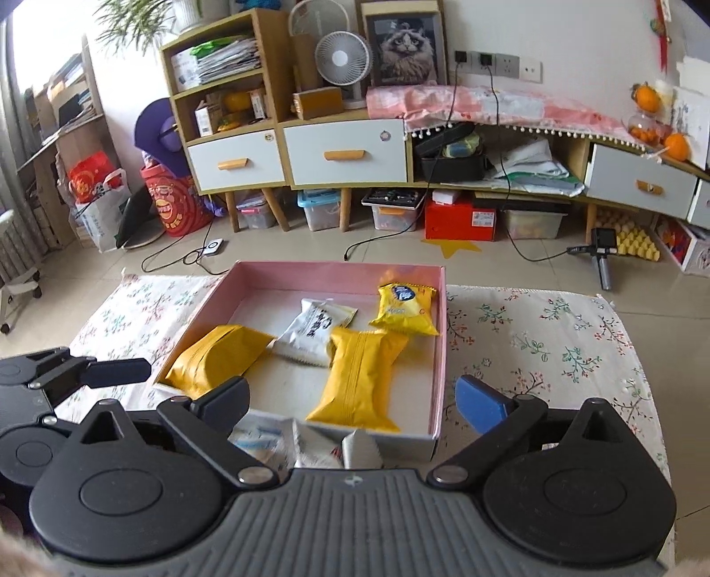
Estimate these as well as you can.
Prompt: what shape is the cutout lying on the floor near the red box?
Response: It's shaped like a star.

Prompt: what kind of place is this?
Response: A cluttered room in a home

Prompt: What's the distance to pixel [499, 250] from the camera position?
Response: 950 millimeters

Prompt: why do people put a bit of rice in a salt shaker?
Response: The rice absorbs moisture so the salt doesn't clump.

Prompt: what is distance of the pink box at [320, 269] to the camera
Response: 377 millimeters

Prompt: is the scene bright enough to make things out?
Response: Yes, it's well lit, with bright light coming in at the left.

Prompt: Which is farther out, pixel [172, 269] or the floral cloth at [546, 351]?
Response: pixel [172, 269]

